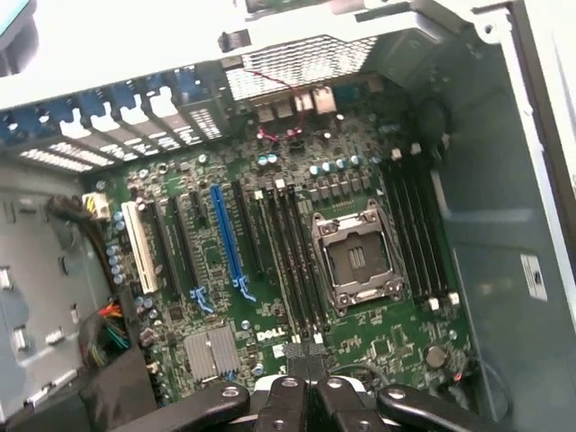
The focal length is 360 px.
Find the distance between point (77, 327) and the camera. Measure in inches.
11.0
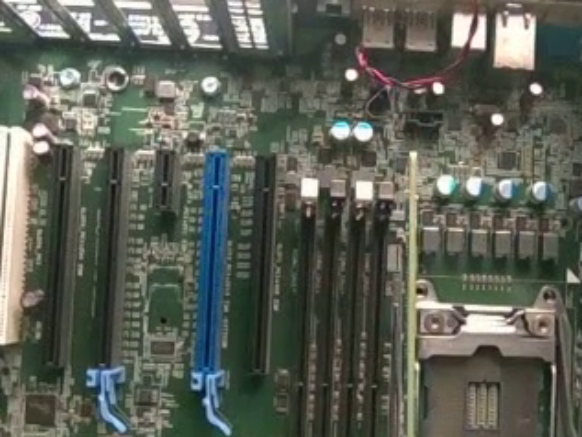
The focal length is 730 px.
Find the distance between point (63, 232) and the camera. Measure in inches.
12.0
